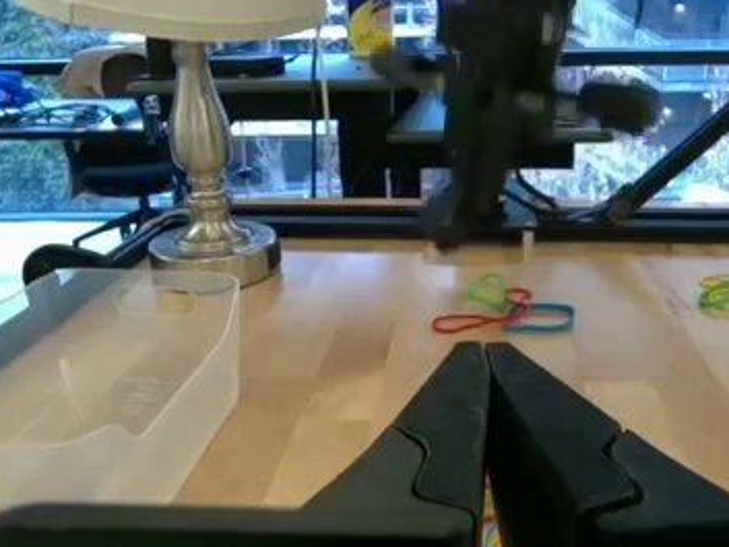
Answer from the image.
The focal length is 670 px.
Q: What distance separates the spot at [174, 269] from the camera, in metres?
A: 0.64
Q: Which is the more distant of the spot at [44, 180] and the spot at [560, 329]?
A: spot at [44, 180]
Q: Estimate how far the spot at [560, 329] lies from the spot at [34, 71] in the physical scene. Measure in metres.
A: 2.95
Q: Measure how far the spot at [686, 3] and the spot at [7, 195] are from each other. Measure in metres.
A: 3.32
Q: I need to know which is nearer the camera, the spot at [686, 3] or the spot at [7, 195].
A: spot at [686, 3]
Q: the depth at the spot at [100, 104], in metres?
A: 2.53
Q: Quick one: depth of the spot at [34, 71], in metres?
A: 2.88
